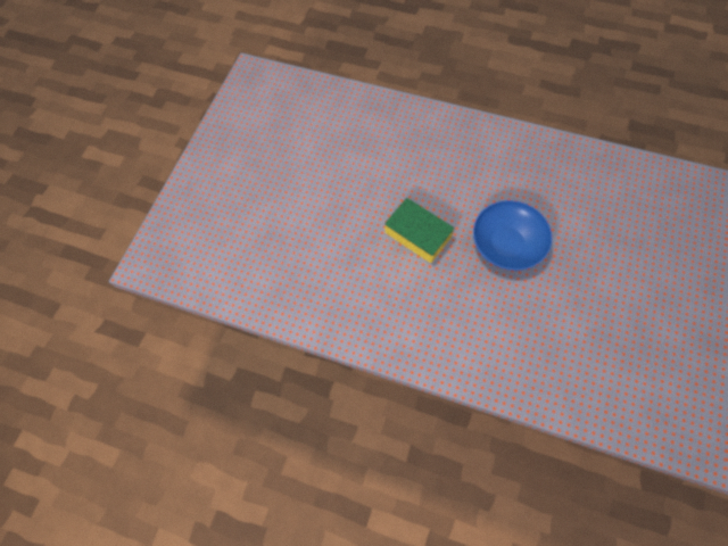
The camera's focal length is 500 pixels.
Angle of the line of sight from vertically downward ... 23°
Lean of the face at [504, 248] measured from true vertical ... 89°
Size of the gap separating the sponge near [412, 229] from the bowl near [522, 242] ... 3.3 centimeters
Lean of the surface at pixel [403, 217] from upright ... 90°
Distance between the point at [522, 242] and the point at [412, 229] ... 20.4 centimeters
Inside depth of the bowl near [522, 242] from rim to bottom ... 3.2 centimeters
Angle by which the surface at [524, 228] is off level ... 27°
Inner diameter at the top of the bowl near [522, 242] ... 13.2 centimeters
